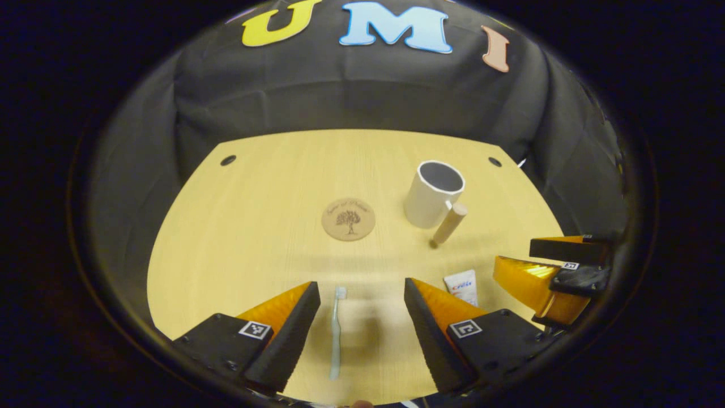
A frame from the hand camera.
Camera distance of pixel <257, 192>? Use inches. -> 14.6in.
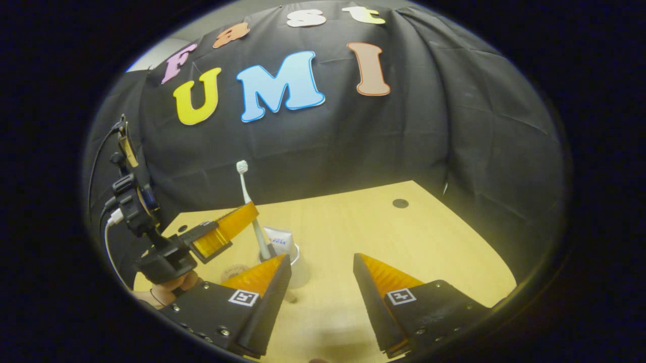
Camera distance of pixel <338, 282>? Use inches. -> 10.5in.
